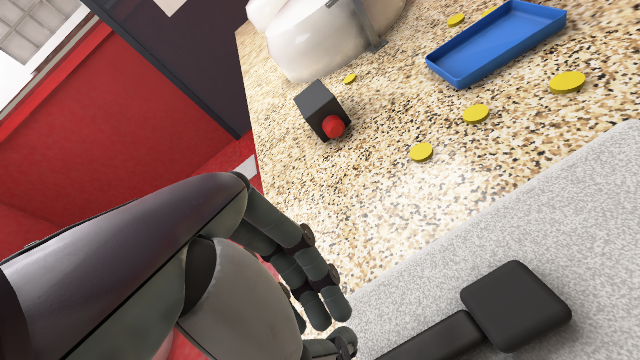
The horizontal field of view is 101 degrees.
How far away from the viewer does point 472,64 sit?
48.9 centimetres

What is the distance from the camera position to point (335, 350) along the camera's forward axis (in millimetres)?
123

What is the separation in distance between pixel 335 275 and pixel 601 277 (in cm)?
20.8

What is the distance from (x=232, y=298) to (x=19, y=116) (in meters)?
3.922

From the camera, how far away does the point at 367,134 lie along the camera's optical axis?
0.545 meters

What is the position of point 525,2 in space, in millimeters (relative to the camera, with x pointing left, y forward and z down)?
(-366, 472, -316)

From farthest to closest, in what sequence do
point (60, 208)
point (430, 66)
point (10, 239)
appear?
1. point (60, 208)
2. point (10, 239)
3. point (430, 66)

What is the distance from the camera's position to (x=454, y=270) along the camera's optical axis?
0.853 ft

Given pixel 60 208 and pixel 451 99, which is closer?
pixel 451 99

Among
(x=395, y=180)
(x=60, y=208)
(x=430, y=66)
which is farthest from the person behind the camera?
(x=60, y=208)

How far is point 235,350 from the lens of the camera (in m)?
0.078

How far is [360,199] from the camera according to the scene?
45.4cm

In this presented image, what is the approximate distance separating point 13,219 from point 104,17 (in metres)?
2.610

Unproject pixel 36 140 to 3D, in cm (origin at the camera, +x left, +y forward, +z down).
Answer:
(297.7, 278.5, -41.5)

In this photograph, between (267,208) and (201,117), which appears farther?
(201,117)

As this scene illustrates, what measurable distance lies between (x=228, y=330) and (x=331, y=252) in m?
0.358

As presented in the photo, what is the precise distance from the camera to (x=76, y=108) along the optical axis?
8.916ft

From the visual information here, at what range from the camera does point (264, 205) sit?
13.8cm

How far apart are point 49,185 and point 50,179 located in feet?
0.301

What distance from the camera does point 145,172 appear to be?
3.312 meters

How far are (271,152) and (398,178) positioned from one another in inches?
15.84

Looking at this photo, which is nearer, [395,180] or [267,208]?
[267,208]

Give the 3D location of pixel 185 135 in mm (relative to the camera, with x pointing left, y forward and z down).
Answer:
(1613, 3182, -534)
